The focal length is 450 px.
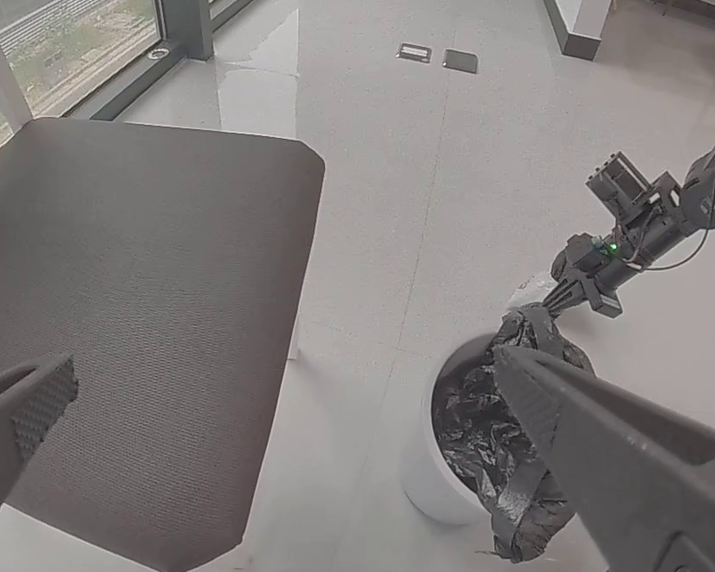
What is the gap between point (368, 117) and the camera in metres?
1.205

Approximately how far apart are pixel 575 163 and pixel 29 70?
145.1cm

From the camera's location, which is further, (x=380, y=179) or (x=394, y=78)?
(x=394, y=78)

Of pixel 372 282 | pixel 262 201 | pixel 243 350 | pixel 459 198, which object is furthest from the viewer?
pixel 459 198

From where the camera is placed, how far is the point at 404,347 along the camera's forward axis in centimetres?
82.7

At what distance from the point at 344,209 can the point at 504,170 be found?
0.450 m

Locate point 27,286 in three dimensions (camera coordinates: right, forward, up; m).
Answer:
(-0.252, 0.298, -0.016)

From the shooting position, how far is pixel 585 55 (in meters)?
1.568

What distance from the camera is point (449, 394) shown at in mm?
579

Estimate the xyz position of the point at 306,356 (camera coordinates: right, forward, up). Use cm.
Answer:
(-8.5, 79.4, -12.3)

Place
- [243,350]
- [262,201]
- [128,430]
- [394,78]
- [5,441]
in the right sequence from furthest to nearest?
[394,78]
[262,201]
[243,350]
[128,430]
[5,441]

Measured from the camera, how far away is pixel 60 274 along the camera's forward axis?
12.17 inches

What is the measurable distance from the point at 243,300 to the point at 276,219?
0.276 feet

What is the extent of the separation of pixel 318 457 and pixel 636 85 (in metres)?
1.687

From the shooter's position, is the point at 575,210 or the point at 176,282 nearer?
the point at 176,282

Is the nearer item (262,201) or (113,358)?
(113,358)

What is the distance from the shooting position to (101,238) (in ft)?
1.095

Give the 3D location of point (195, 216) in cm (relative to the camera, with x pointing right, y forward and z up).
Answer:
(-13.6, 36.2, 5.5)

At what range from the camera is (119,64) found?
1.097 meters

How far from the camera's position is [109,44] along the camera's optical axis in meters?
1.021

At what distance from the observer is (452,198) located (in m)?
1.054

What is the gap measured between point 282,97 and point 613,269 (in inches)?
39.81

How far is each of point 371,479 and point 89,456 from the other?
0.515 metres
